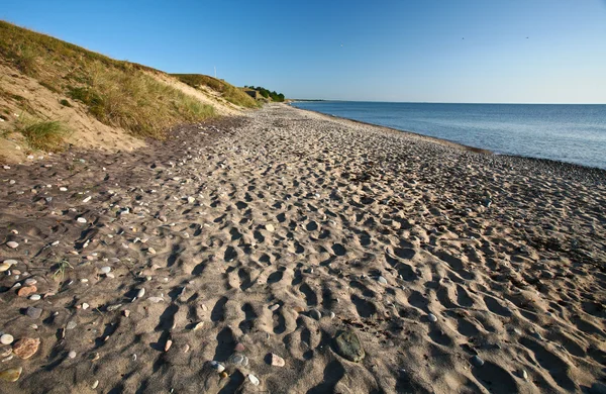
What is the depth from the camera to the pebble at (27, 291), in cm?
319.1
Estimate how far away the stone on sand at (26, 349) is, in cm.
259.0
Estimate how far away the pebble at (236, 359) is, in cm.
282.6
